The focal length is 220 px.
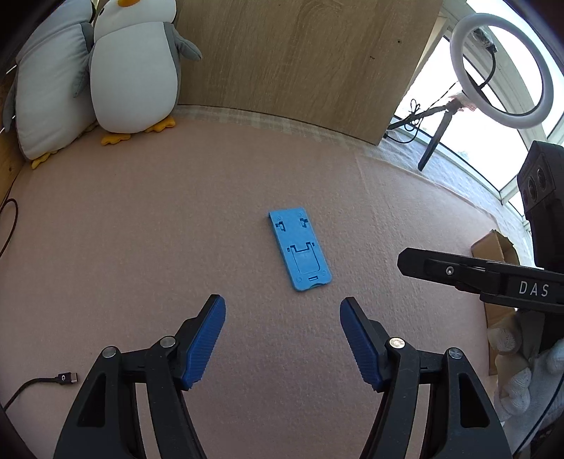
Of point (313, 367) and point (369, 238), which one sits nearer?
point (313, 367)

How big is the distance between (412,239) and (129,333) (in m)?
0.33

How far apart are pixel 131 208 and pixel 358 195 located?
26.1cm

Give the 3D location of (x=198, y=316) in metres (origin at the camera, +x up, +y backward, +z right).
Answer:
(-0.035, -0.091, -0.039)

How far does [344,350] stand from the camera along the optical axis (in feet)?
0.53

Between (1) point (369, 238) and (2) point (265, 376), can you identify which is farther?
(1) point (369, 238)

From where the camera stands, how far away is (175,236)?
171 mm

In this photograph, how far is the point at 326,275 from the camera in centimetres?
18.9

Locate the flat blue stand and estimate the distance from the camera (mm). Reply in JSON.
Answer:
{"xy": [300, 249], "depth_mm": 192}

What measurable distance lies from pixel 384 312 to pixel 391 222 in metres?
0.12

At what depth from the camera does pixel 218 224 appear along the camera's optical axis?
18.8 cm

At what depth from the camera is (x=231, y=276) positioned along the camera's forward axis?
0.17m

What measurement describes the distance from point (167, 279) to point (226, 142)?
7.16 inches

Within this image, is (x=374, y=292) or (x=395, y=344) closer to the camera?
(x=395, y=344)

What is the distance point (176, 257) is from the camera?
0.533 ft

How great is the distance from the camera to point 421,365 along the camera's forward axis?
60mm

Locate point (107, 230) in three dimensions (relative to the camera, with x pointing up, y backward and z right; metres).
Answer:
(0.010, -0.151, -0.162)

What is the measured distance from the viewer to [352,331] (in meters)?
0.09
